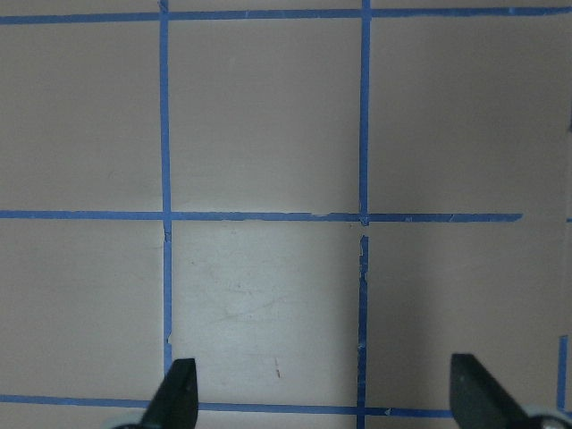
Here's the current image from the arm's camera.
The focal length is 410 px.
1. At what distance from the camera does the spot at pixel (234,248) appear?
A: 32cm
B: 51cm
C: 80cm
B
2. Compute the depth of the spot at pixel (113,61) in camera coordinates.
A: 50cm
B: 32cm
A
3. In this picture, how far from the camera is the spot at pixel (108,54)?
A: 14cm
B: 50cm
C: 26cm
B
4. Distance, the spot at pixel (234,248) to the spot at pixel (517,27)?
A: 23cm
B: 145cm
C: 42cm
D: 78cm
C
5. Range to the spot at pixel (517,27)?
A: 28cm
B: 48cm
B
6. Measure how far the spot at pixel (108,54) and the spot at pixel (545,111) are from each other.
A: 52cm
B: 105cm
A
